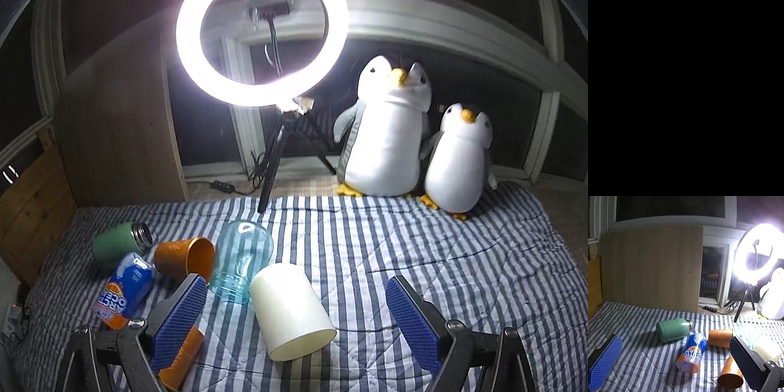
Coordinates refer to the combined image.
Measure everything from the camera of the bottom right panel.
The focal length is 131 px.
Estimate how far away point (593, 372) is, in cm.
6.4
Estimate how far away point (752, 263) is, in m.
0.509
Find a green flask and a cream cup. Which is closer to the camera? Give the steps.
Green flask: pixel (674, 329), depth ≈ 44.3 cm
Cream cup: pixel (767, 350), depth ≈ 32.3 cm
Compare the depths: 32.3 < 44.3
Closer to the camera: cream cup
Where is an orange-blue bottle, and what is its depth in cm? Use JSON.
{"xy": [692, 353], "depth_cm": 34.4}
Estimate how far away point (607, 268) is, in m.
0.672
